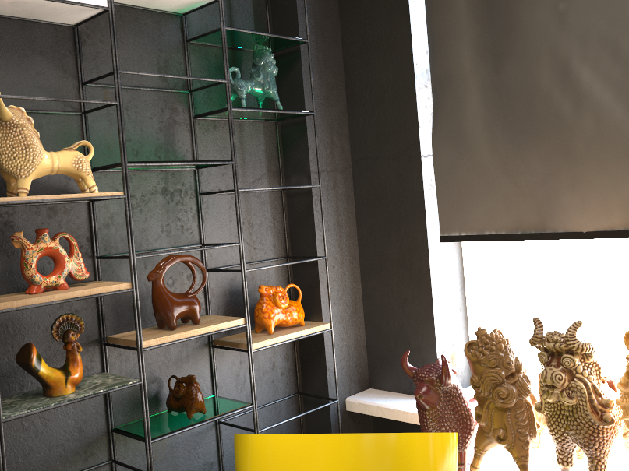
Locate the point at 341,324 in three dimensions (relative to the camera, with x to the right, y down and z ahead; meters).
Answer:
(0.13, 0.44, 3.40)

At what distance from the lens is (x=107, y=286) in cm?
245

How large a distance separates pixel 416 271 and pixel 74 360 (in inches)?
61.7

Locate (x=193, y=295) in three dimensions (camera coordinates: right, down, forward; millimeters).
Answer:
(-483, 240, 2804)

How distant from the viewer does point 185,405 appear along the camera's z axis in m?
2.76

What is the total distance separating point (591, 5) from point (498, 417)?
1564 mm

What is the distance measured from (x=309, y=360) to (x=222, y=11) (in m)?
1.68

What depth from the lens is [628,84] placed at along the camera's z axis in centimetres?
248

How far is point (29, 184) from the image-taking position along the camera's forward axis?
2.31 metres

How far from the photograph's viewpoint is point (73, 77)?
266cm

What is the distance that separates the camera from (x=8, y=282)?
2.48 meters

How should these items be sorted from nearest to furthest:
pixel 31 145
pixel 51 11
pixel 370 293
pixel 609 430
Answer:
pixel 609 430 < pixel 31 145 < pixel 51 11 < pixel 370 293

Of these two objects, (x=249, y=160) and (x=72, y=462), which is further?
(x=249, y=160)

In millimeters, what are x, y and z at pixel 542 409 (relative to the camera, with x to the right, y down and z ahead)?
(738, 564, 2219)

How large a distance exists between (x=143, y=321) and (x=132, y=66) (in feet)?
3.42

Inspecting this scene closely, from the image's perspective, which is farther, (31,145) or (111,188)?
(111,188)

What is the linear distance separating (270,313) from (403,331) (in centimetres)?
70

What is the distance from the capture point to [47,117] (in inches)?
102

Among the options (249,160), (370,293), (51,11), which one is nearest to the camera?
(51,11)

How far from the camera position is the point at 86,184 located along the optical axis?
2462mm

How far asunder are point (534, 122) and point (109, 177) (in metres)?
1.71

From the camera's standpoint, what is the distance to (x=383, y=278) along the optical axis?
341 centimetres

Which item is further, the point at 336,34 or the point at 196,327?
the point at 336,34
